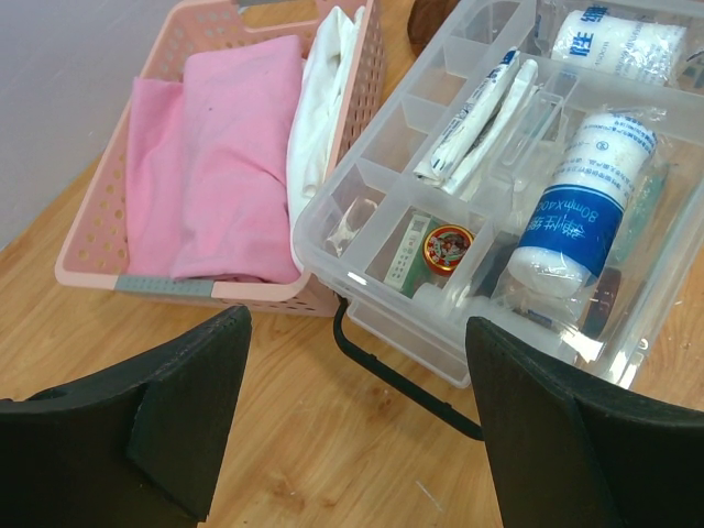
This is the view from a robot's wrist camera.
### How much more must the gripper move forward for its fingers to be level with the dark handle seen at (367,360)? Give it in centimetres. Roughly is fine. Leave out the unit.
7

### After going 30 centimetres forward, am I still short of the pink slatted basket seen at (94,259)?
no

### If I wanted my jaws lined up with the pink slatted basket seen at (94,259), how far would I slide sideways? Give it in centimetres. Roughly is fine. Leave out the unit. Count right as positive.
-21

